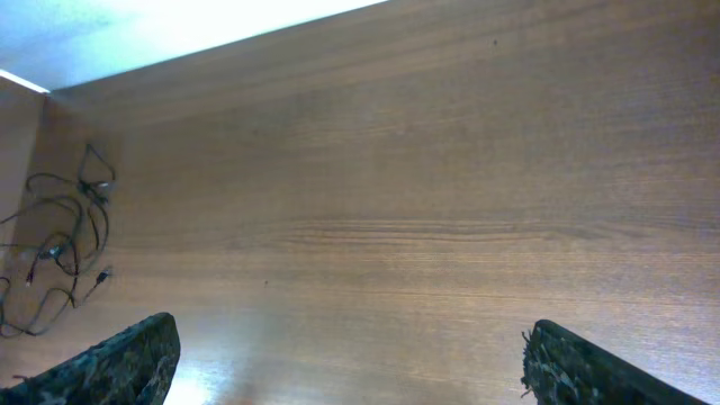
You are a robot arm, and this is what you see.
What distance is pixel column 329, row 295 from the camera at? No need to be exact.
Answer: About 55 centimeters.
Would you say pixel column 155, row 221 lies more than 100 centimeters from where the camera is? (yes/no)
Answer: No.
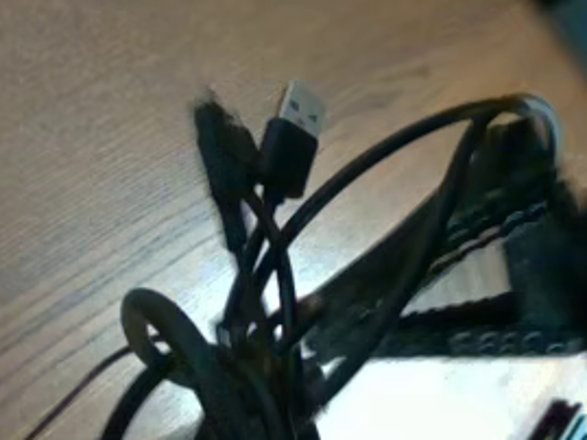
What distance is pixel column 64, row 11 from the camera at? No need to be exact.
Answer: About 32 centimeters.
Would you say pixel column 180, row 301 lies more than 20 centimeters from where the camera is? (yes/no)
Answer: Yes.
